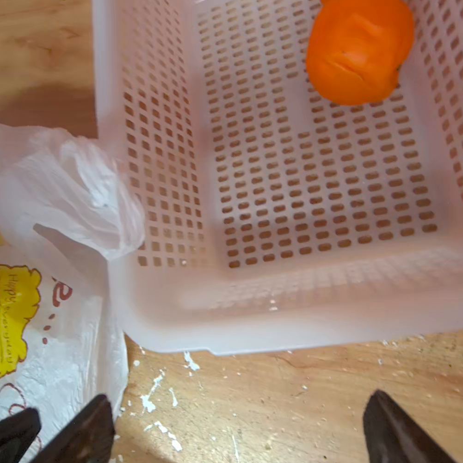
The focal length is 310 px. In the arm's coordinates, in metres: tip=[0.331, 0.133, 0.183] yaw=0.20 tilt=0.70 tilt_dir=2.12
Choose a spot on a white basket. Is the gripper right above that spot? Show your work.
White basket: at (456, 206)
Spot straight below the gripper: (301, 337)
Error right in the picture ≈ 0.118 m
Error up in the picture ≈ 0.094 m
Picture right, in the arm's axes = (cos(yaw), sin(yaw)) = (cos(0.20), sin(0.20)) = (0.980, 0.199)
Picture up, in the arm's axes = (-sin(yaw), cos(yaw)) = (-0.199, 0.980)
Move = error right × picture right + error up × picture up = 0.118 × (0.980, 0.199) + 0.094 × (-0.199, 0.980) = (0.097, 0.116) m
Target = tip + move = (0.331, 0.133) + (0.097, 0.116) = (0.428, 0.249) m
Distance to move = √(0.097² + 0.116²) = 0.151 m
Lined up (within 0.02 m)? 0.151 ≥ 0.02, so no
